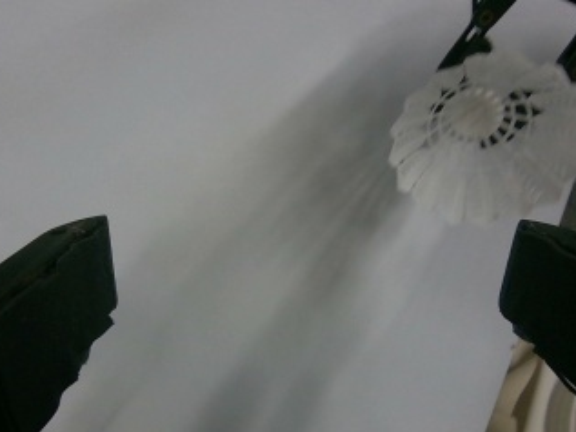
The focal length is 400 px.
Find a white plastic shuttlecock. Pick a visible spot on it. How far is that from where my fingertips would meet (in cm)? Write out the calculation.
Where the fingertips would meet: at (304, 244), depth: about 11.4 cm
White plastic shuttlecock: at (493, 131), depth: about 16.5 cm
Ahead = object depth - fingertip depth = 16.5 - 11.4 = 5.1 cm
Right of the fingertips: about 8.4 cm
Down from the fingertips: about -4.4 cm
Total distance = sqrt(ahead^2 + right^2 + down^2) = sqrt(5.1^2 + 8.4^2 + (-4.4)^2) = 10.8 cm
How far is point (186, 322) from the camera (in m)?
0.207
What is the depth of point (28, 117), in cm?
26.4
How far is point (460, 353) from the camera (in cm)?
21.6
